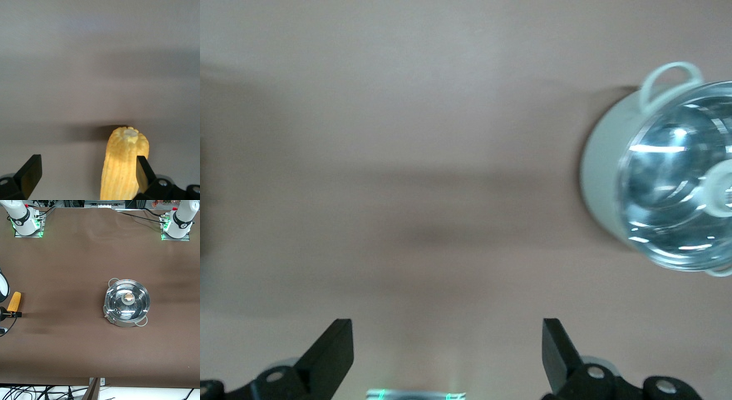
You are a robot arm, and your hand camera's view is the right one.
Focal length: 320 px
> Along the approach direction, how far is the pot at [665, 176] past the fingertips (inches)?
12.6
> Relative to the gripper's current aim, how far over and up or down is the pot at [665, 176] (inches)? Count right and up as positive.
11.9, 3.0
